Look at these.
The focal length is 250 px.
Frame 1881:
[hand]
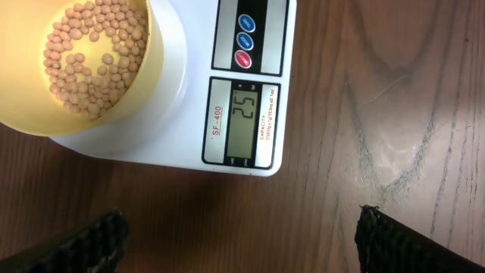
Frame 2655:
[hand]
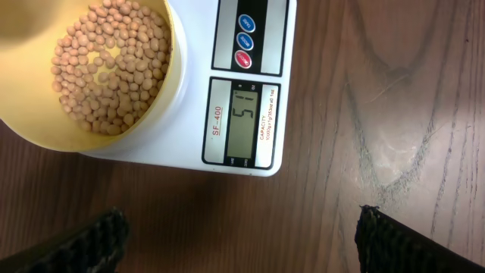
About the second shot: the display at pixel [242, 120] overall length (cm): 5
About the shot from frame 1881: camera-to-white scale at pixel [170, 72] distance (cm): 19
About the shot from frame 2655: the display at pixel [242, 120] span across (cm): 2
